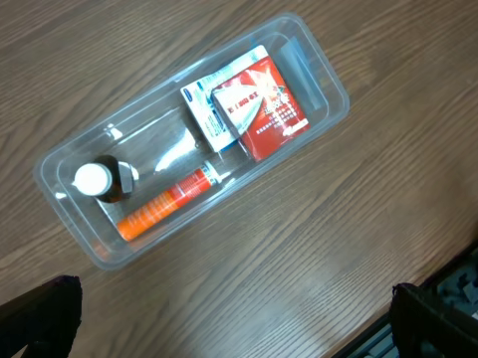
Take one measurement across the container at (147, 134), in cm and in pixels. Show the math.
Actual span ≈ 31.8 cm
Edges: (64, 222), (326, 58)
Span in the image = sqrt((326 - 64)^2 + (222 - 58)^2) = 309 px
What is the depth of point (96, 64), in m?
0.407
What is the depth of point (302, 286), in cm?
44.8
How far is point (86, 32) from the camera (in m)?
0.405
